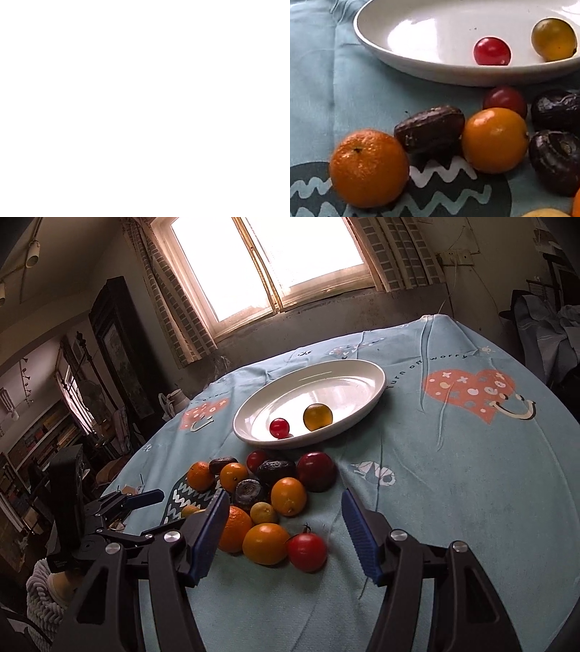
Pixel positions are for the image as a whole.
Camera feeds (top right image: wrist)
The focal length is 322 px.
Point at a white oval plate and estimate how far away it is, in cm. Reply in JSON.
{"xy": [410, 20], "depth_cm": 33.9}
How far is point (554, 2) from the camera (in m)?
0.36
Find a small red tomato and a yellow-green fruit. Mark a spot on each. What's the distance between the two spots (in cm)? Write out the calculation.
Small red tomato: pixel (492, 51), depth ≈ 24.4 cm
Yellow-green fruit: pixel (553, 40), depth ≈ 24.6 cm
Difference across the image ≈ 5.3 cm
Depth difference = 24.6 − 24.4 = 0.2 cm
Total distance = √(difference across the image² + depth difference²) = √(5.3² + 0.2²) = 5.3 cm
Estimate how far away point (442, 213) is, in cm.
17.1
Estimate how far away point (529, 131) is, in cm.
21.1
